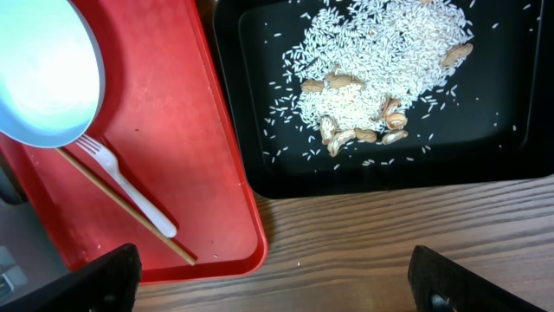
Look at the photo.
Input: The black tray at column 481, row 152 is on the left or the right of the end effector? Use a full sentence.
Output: In the photo, the black tray at column 481, row 152 is found to the right of the gripper.
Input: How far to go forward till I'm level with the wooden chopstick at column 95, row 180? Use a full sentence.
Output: The approach-axis offset between the TCP and the wooden chopstick at column 95, row 180 is 0.23 meters.
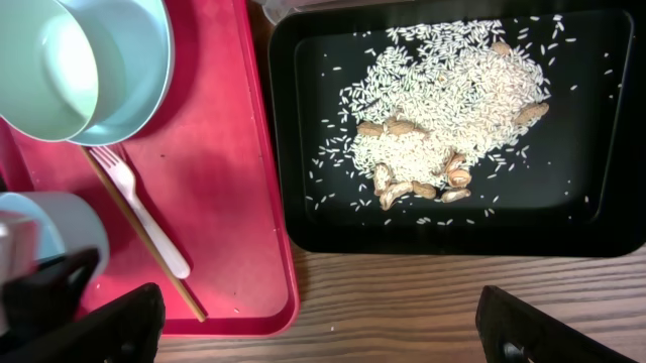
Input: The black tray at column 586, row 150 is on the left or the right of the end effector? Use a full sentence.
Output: In the photo, the black tray at column 586, row 150 is found to the right of the gripper.
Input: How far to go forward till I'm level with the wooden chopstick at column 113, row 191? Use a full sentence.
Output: The approach-axis offset between the TCP and the wooden chopstick at column 113, row 191 is 0.23 meters.
